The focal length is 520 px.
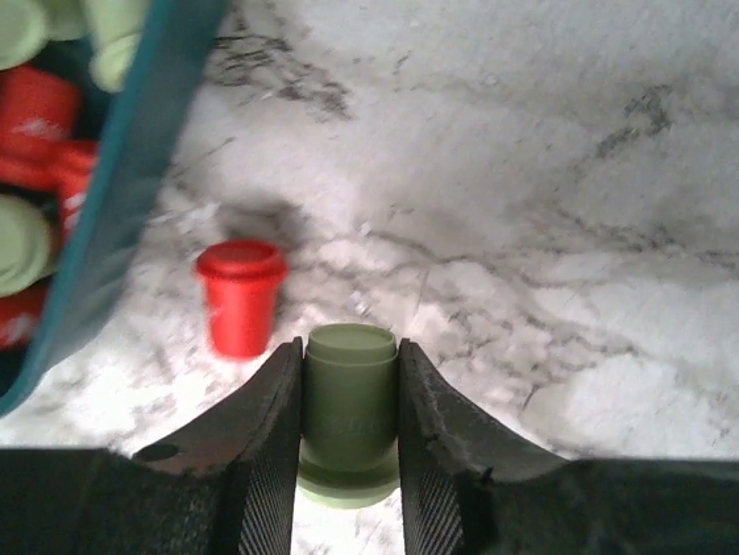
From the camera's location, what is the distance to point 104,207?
16.3 cm

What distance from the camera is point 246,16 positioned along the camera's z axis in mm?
205

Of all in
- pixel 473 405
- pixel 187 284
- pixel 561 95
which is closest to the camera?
pixel 473 405

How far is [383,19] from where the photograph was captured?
0.657ft

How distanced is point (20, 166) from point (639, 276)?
0.790 ft

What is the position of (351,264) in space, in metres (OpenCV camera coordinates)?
(-0.008, -0.005, 0.218)

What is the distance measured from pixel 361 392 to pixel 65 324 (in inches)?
4.38

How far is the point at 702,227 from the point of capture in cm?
20.0

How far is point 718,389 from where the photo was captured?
0.690 ft

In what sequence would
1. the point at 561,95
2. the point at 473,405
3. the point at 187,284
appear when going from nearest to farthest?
the point at 473,405
the point at 561,95
the point at 187,284

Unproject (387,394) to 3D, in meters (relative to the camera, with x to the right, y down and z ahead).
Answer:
(0.005, 0.031, 0.136)

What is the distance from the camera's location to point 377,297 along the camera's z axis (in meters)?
0.219

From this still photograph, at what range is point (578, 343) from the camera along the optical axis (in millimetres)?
213

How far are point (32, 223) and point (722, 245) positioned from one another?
0.857ft

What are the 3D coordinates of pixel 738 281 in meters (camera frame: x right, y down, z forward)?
(0.143, 0.002, 0.202)

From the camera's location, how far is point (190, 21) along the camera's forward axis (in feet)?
0.549

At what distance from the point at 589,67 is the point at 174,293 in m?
0.192

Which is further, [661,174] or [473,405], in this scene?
[661,174]

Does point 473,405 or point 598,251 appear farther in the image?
point 598,251

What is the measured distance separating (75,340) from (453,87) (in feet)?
0.574

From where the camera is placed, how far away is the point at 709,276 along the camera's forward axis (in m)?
0.203

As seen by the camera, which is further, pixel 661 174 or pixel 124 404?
pixel 124 404

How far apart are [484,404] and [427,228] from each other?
7.9 centimetres
